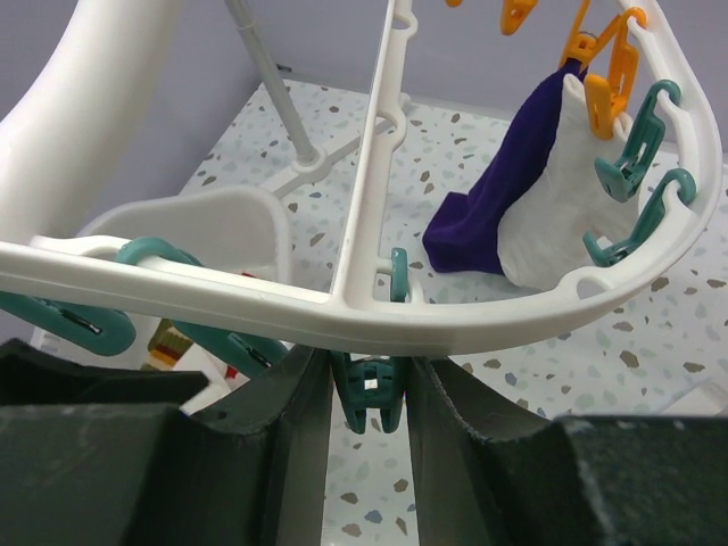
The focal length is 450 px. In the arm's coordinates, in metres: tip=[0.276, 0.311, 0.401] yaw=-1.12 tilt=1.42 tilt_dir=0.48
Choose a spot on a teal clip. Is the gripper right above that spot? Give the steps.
Teal clip: at (371, 393)
Spot straight below the gripper: (451, 477)
Offset right in the picture ~ 0.003 m
Offset up in the picture ~ -0.022 m, after correcting for the viewing angle (in raw pixels, the point is above the landing spot)
Picture right, in the arm's axes = (cos(yaw), sin(yaw)) = (cos(-1.12), sin(-1.12)) = (0.436, -0.900)
Picture up, in the arm's axes = (-sin(yaw), cos(yaw)) = (0.900, 0.436)
Move = offset right * picture right + offset up * picture up = 0.003 * (0.436, -0.900) + (-0.022) * (0.900, 0.436) = (-0.018, -0.012) m
Goal = tip + move = (0.276, 0.311) + (-0.018, -0.012) = (0.258, 0.299) m
Length of the move = sqrt((-0.018)**2 + (-0.012)**2) = 0.022 m
Lined up (within 0.02 m)? 0.022 >= 0.02, so no
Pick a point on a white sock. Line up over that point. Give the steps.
White sock: at (557, 222)
Spot straight below the gripper: (451, 477)
Offset right in the picture ~ 0.114 m
Offset up in the picture ~ 0.162 m
Picture right, in the arm's axes = (cos(yaw), sin(yaw)) = (cos(-1.12), sin(-1.12)) = (0.436, -0.900)
Picture up, in the arm's axes = (-sin(yaw), cos(yaw)) = (0.900, 0.436)
Move = offset right * picture right + offset up * picture up = 0.114 * (0.436, -0.900) + 0.162 * (0.900, 0.436) = (0.196, -0.032) m
Goal = tip + move = (0.276, 0.311) + (0.196, -0.032) = (0.472, 0.279) m
Length of the move = sqrt(0.196**2 + (-0.032)**2) = 0.199 m
Lined up before the move (within 0.02 m)? 0.199 >= 0.02, so no
